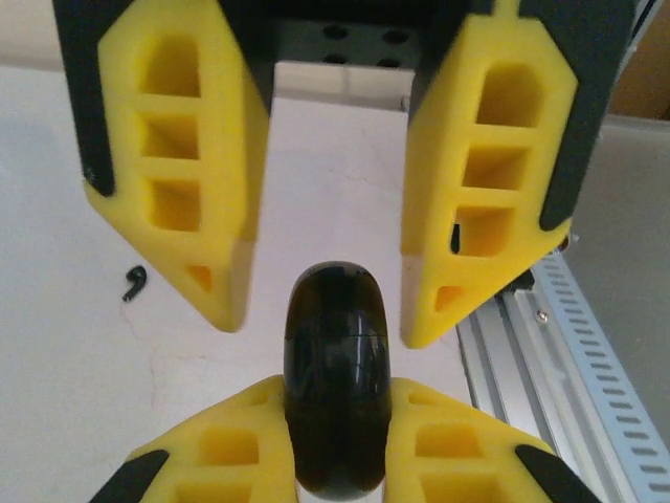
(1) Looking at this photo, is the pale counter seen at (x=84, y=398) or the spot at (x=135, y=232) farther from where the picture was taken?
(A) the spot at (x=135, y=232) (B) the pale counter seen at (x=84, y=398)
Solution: B
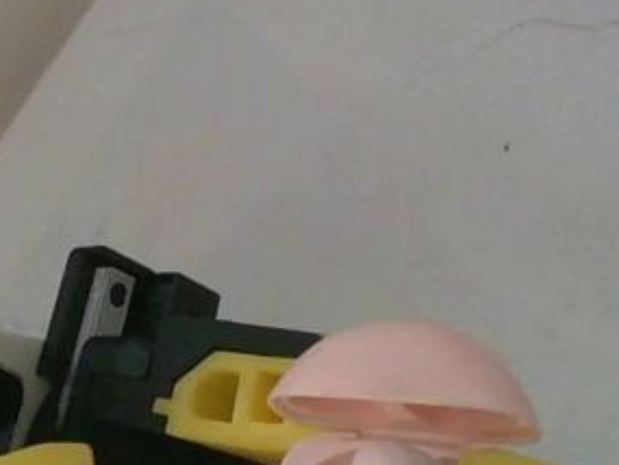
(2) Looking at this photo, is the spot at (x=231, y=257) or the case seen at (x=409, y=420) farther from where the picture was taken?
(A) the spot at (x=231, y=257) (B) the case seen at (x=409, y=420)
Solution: A
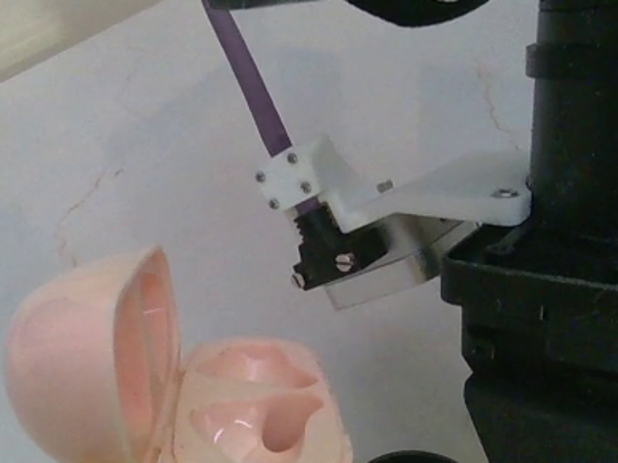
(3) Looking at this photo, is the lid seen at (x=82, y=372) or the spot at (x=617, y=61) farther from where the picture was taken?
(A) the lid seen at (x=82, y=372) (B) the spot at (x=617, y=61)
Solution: B
